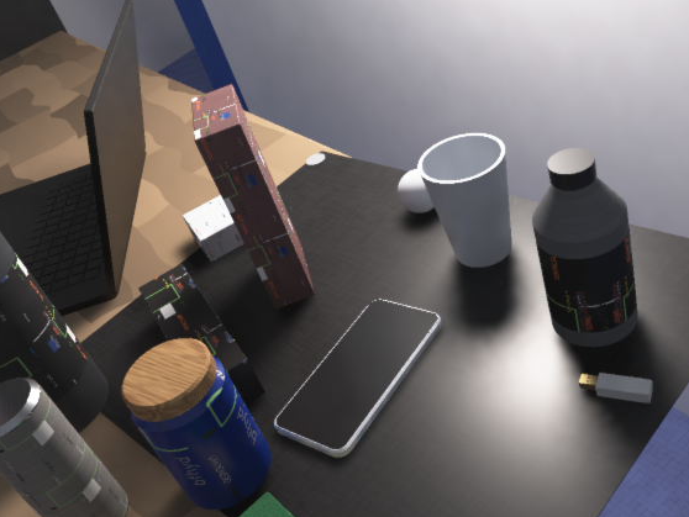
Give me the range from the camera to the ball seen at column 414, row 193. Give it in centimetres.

approx. 72.5cm

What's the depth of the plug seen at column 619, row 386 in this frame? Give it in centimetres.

approx. 51.0cm

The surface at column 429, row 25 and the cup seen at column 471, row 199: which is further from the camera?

the surface at column 429, row 25

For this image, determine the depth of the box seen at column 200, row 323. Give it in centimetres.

approx. 65.2cm

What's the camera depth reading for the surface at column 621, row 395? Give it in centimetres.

approx. 51.0cm

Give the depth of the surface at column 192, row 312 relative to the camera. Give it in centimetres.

approx. 66.8cm

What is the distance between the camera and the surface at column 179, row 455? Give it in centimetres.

approx. 50.2cm

